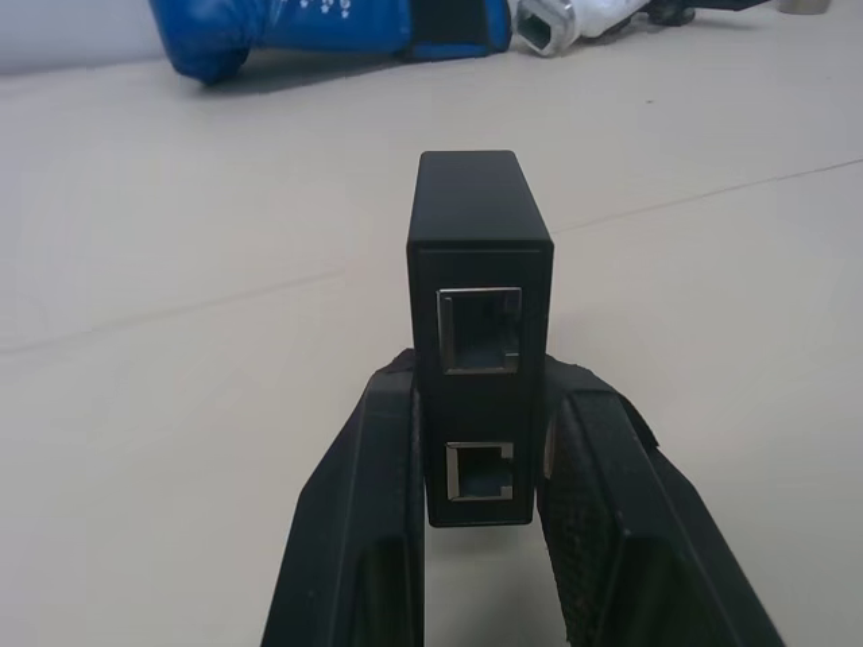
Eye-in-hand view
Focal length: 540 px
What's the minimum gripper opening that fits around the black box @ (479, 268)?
I'd put it at 2cm.
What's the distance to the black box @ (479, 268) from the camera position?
I'd say 7cm.
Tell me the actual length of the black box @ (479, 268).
around 7cm
